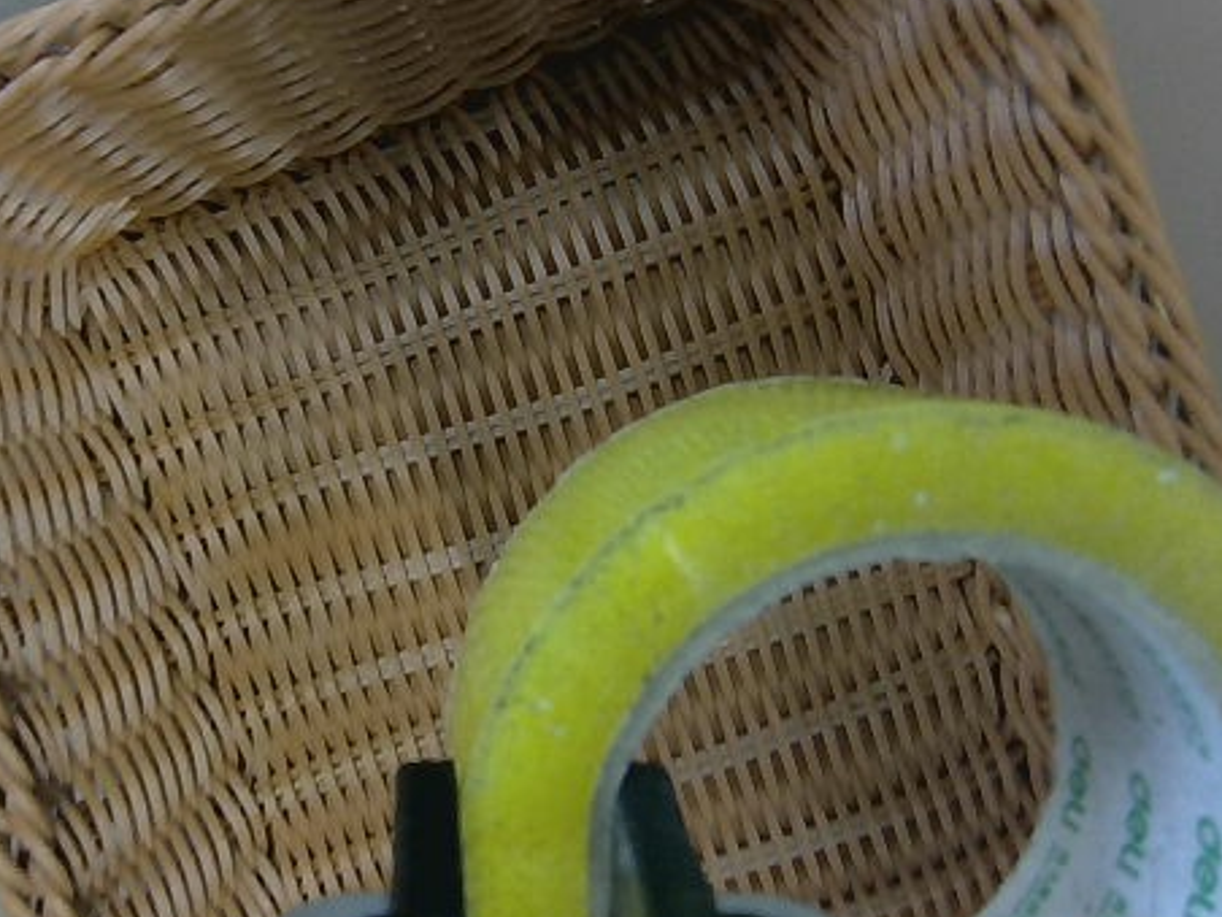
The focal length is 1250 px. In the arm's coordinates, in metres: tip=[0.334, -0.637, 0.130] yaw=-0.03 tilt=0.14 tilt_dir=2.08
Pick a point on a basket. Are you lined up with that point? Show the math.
Basket: pixel (223, 288)
Going straight down, the gripper lands at: (528, 844)
Gap right in the picture ~ -0.071 m
Gap up in the picture ~ 0.084 m
Picture right, in the arm's axes = (cos(yaw), sin(yaw)) = (cos(-0.03), sin(-0.03)) = (1.000, -0.030)
Picture up, in the arm's axes = (-sin(yaw), cos(yaw)) = (0.030, 1.000)
Move = gap right * picture right + gap up * picture up = -0.071 * (1.000, -0.030) + 0.084 * (0.030, 1.000) = (-0.068, 0.086) m
Target = tip + move = (0.334, -0.637) + (-0.068, 0.086) = (0.266, -0.551) m
Length of the move = sqrt((-0.068)**2 + 0.086**2) = 0.110 m
Lined up (within 0.02 m)? 0.110 >= 0.02, so no
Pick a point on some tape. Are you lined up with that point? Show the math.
Tape: pixel (758, 490)
Going straight down, the gripper lands at: (528, 844)
Gap right in the picture ~ 0.025 m
Gap up in the picture ~ 0.047 m
Picture right, in the arm's axes = (cos(yaw), sin(yaw)) = (cos(-0.03), sin(-0.03)) = (1.000, -0.030)
Picture up, in the arm's axes = (-sin(yaw), cos(yaw)) = (0.030, 1.000)
Move = gap right * picture right + gap up * picture up = 0.025 * (1.000, -0.030) + 0.047 * (0.030, 1.000) = (0.026, 0.046) m
Target = tip + move = (0.334, -0.637) + (0.026, 0.046) = (0.360, -0.591) m
Length of the move = sqrt(0.026**2 + 0.046**2) = 0.053 m
Lined up (within 0.02 m)? 0.053 >= 0.02, so no
